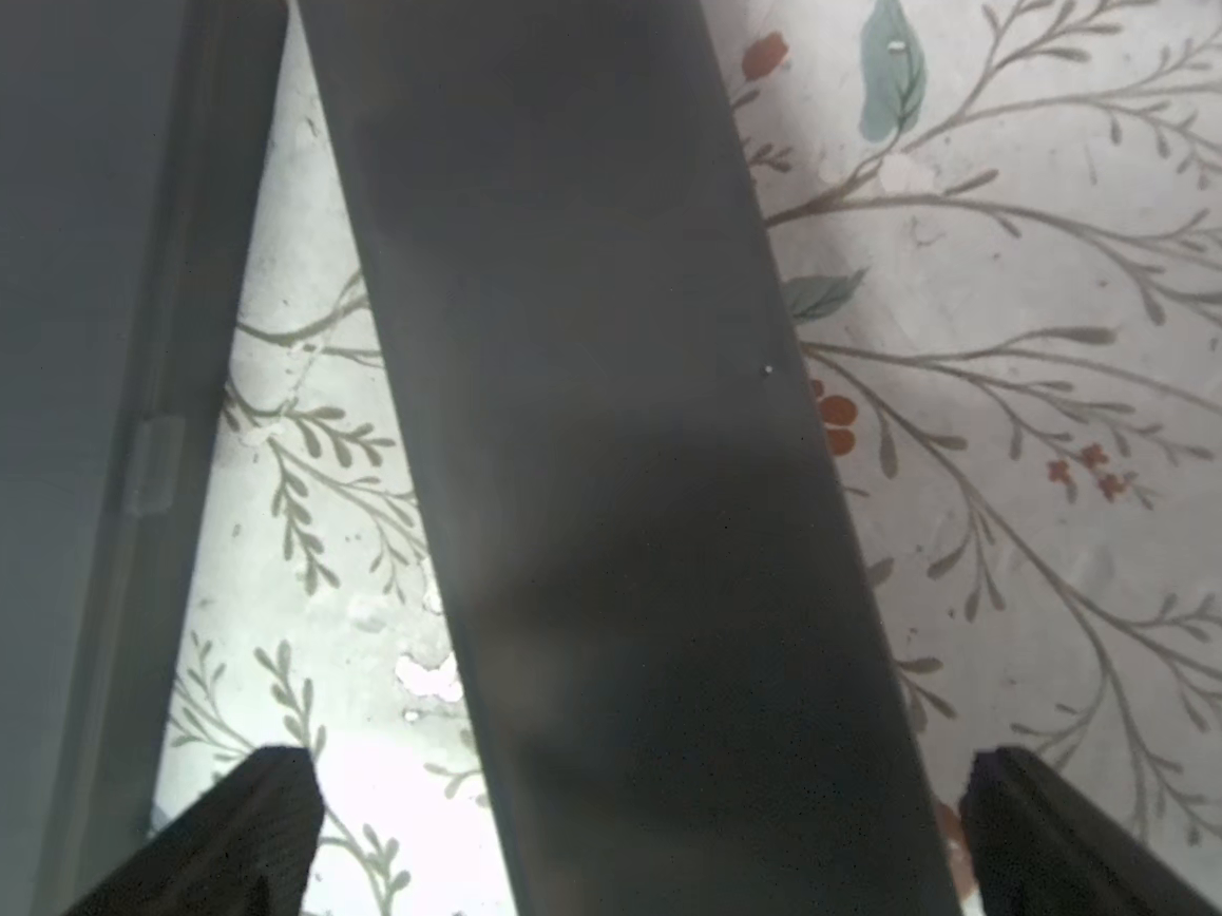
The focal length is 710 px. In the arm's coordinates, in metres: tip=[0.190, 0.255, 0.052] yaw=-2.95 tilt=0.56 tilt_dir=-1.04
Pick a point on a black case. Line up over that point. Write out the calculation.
Black case: at (90, 34)
Spot straight below the gripper: (671, 730)
Gap right in the image ≈ -0.113 m
Gap up in the image ≈ 0.118 m
Image right, in the arm's axes = (cos(yaw), sin(yaw)) = (cos(-2.95), sin(-2.95)) = (-0.982, -0.190)
Image up, in the arm's axes = (-sin(yaw), cos(yaw)) = (0.190, -0.982)
Move = gap right × image right + gap up × image up = -0.113 × (-0.982, -0.190) + 0.118 × (0.190, -0.982) = (0.133, -0.094) m
Goal = tip + move = (0.190, 0.255) + (0.133, -0.094) = (0.323, 0.161) m
Distance to move = √(0.133² + (-0.094)²) = 0.163 m
Lined up before the move (within 0.02 m)? 0.163 ≥ 0.02, so no
